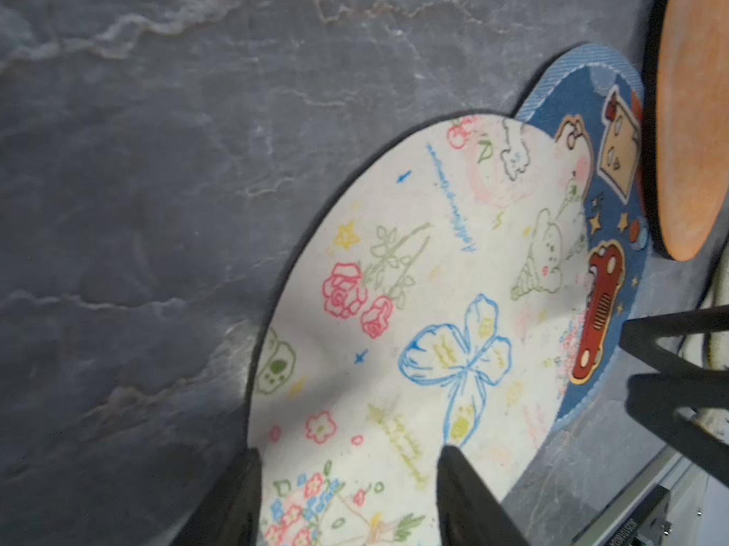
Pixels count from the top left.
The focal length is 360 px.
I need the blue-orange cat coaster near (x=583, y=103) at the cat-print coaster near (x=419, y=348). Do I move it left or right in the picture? Left.
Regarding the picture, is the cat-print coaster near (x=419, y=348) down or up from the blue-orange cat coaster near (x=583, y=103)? Down.
